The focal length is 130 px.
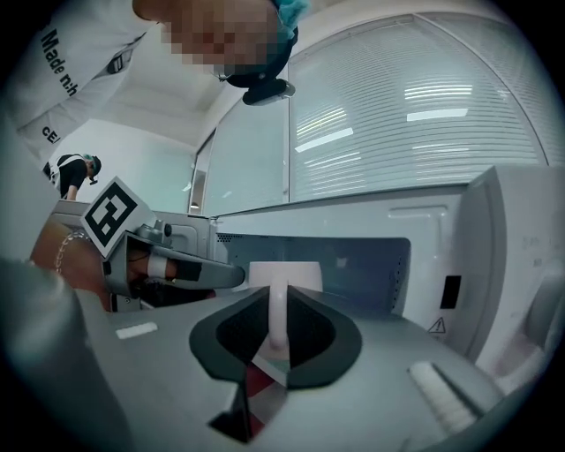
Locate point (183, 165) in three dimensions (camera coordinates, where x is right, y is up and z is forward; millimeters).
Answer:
(-1835, 1084, 2020)

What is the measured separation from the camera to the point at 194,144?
84.79 inches

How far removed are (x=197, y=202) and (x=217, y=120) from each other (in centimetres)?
130.5

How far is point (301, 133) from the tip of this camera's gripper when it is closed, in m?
0.651

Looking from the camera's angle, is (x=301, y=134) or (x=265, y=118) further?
(x=265, y=118)

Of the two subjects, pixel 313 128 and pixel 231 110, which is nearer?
pixel 313 128

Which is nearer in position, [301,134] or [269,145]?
[301,134]

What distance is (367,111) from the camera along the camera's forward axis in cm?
36.0

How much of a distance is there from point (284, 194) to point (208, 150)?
6.410 feet

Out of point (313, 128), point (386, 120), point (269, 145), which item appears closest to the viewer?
point (386, 120)

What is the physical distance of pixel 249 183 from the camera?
0.767m

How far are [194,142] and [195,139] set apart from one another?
0.070m

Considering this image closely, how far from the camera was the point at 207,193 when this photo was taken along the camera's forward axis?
1.298 m

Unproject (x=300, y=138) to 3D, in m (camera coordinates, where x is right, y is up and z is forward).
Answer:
(0.084, 0.394, 0.547)

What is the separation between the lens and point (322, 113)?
484 mm

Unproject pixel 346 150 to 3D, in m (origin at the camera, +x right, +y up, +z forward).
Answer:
(0.228, 0.261, 0.412)

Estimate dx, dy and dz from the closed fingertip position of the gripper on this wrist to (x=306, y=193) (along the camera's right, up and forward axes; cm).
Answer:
(10.1, 16.9, 39.2)

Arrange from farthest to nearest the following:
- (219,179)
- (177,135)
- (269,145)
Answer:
(177,135)
(219,179)
(269,145)

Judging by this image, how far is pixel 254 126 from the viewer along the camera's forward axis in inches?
32.44

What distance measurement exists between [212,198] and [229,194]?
375 millimetres

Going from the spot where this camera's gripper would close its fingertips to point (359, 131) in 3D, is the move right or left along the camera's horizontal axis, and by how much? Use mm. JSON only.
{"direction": "right", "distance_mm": 284}

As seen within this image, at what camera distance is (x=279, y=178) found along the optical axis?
1.970 feet

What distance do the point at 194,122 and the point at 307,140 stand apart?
314.0 centimetres

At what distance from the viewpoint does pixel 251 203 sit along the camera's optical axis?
73.2 cm

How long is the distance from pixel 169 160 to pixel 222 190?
6.361 feet

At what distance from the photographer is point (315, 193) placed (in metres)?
0.475
